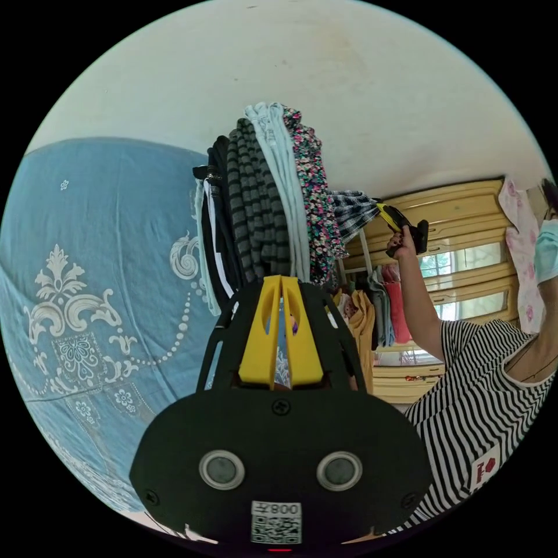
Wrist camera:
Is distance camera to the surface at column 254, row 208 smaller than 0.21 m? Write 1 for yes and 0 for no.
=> 0
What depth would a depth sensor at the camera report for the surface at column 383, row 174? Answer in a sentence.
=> From the viewpoint of this photo, the surface at column 383, row 174 is 0.876 m away.
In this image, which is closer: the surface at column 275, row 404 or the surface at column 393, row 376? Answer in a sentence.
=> Looking at the surface at column 275, row 404 and the surface at column 393, row 376, the camera sits closer to the surface at column 275, row 404.
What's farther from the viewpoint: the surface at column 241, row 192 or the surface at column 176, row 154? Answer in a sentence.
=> Of the pair the surface at column 241, row 192 and the surface at column 176, row 154, the one farther out is the surface at column 176, row 154.
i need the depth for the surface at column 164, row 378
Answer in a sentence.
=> The surface at column 164, row 378 lies at roughly 0.342 m from the camera.
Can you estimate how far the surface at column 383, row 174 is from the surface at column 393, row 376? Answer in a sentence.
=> Going straight from the surface at column 393, row 376 to the surface at column 383, row 174 covers 2.087 m.
